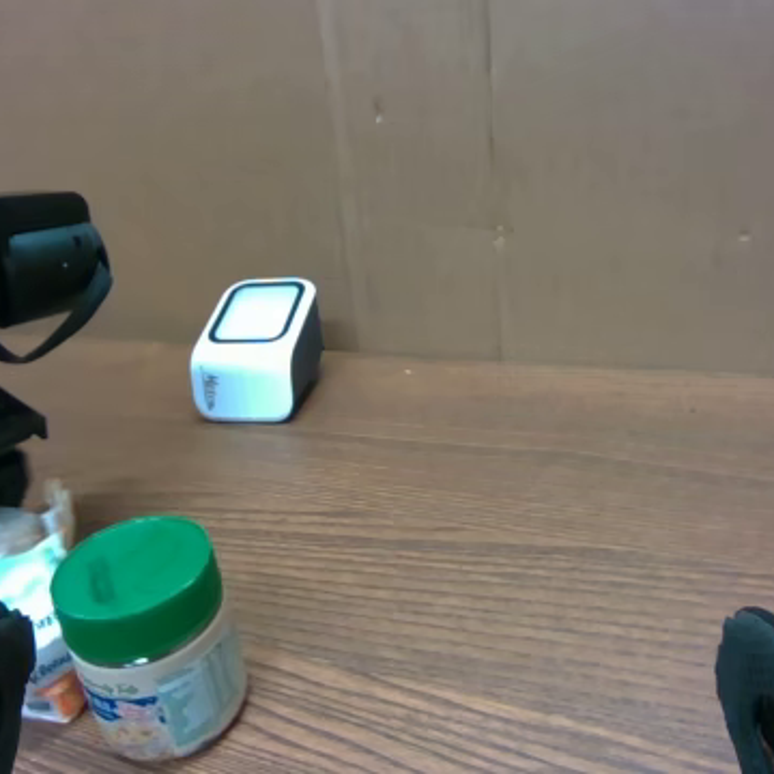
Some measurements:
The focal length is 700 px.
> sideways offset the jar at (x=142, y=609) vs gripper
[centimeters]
I'd say 9.2 centimeters to the left.
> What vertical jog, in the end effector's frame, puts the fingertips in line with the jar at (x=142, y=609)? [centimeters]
Move the gripper 11.4 centimeters down.
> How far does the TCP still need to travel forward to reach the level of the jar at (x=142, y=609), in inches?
About 5.1 inches.
